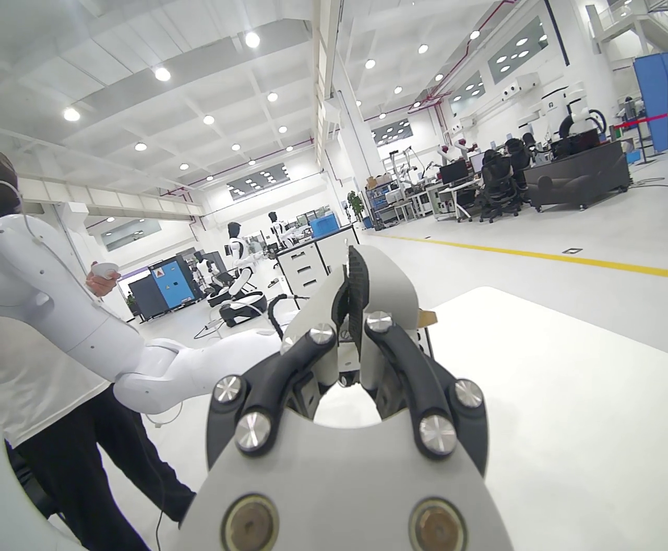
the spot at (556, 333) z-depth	42 cm
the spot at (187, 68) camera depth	320 cm
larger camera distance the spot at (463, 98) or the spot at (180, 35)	The spot at (463, 98)
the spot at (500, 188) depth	391 cm
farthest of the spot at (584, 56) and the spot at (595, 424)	The spot at (584, 56)
